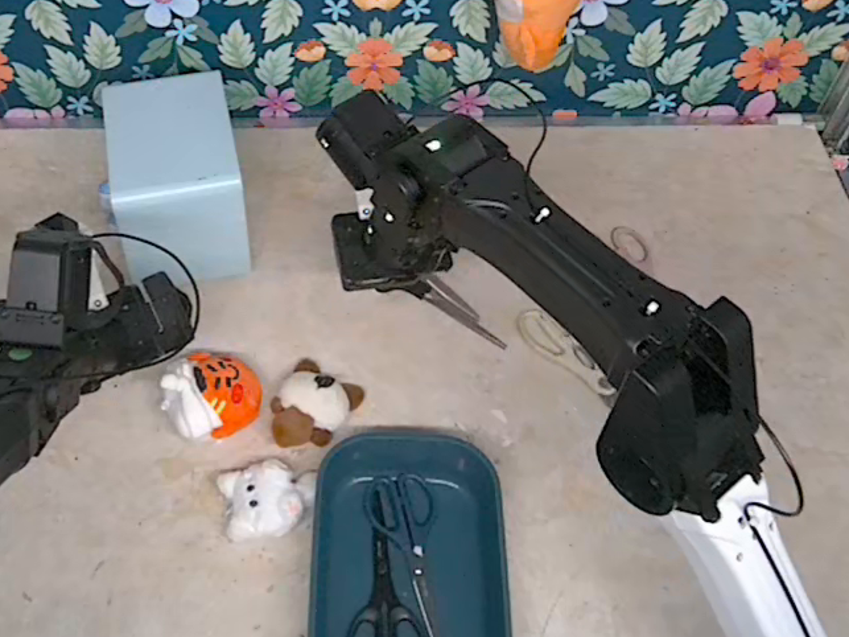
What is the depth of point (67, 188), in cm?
116.1
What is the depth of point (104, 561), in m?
0.89
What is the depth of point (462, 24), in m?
1.16
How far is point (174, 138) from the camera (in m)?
0.99
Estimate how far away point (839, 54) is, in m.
1.19
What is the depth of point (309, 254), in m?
1.10
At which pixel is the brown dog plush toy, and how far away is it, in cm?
(309, 406), 94.4 cm
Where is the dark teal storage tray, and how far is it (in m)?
(472, 468), 0.877 m
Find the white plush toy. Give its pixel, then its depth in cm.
(264, 498), 88.0 cm
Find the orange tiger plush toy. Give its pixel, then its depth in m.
(210, 394), 0.924 m
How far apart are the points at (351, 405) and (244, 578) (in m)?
0.19
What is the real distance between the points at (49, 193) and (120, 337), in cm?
41.8
